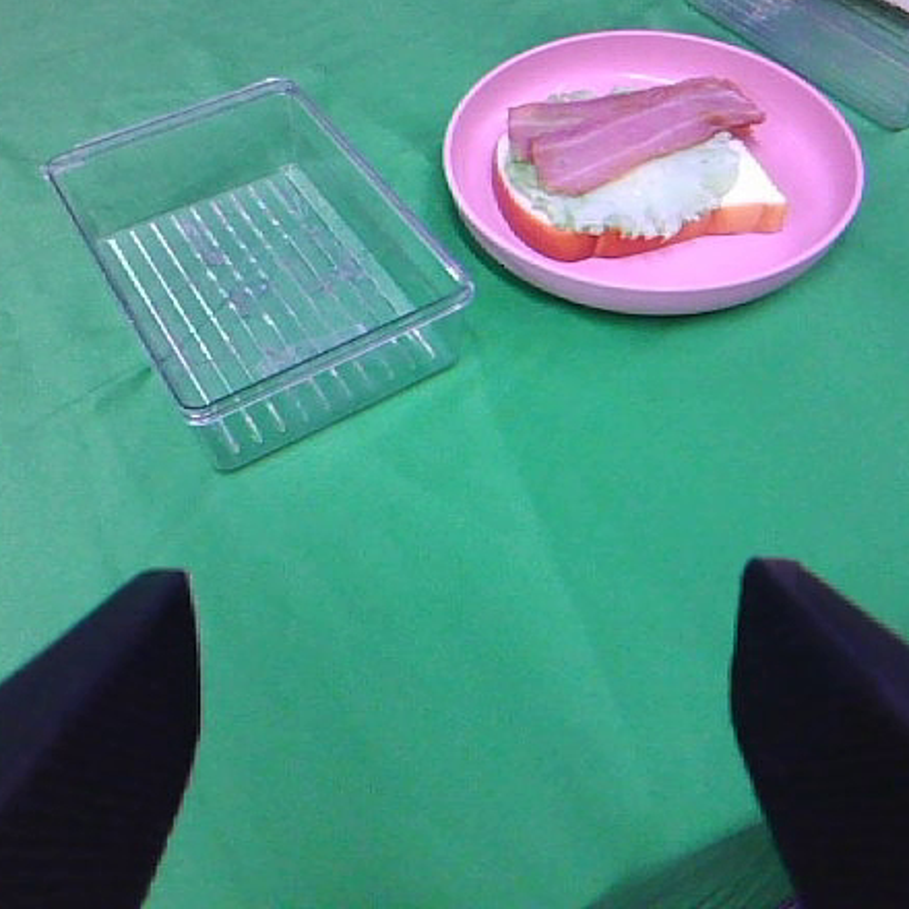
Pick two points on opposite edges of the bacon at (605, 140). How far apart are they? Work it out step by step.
Actual size ≈ 13.2 cm
Endpoints: (518, 154), (763, 116)
Apparent size = √((763 - 518)² + (154 - 116)²) = 248 px
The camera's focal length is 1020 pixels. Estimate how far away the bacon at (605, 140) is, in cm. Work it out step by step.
Distance from the camera = focal length · actual size / apparent size = 1020 · 13.2 / 248 = 54.3 cm
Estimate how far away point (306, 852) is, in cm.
33.8
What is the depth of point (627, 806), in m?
0.345
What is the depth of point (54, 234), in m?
0.537
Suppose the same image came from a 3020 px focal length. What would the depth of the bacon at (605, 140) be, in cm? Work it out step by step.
Distance from the camera = focal length · actual size / apparent size = 3020 · 13.2 / 248 = 160.7 cm
